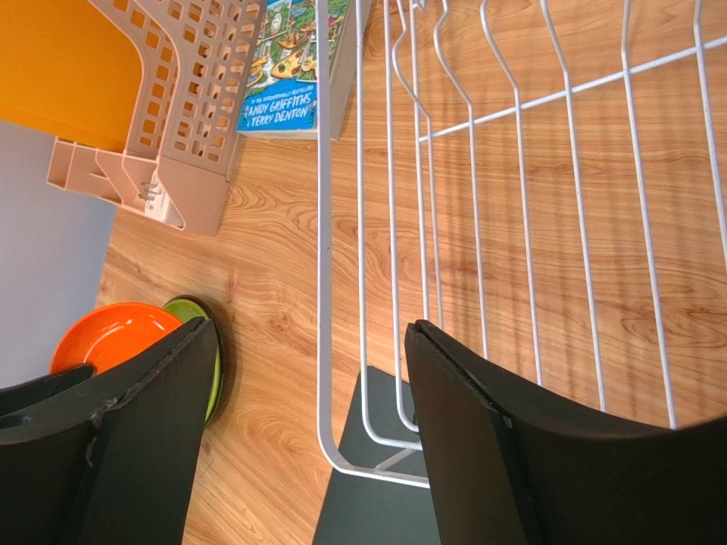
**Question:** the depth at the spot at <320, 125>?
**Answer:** Around 0.303 meters.

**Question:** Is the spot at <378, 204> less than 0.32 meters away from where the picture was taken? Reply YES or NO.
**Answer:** NO

